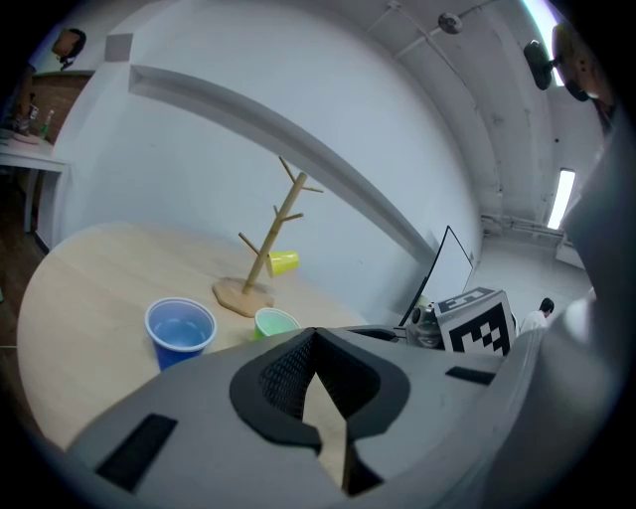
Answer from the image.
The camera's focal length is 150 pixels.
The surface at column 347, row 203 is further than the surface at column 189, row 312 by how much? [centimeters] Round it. 92
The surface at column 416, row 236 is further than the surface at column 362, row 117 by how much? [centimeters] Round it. 50
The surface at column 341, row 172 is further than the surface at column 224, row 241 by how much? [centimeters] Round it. 25
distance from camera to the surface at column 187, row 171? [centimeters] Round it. 64
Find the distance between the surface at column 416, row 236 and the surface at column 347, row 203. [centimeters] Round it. 82
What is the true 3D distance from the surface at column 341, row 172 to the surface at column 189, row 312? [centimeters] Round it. 109
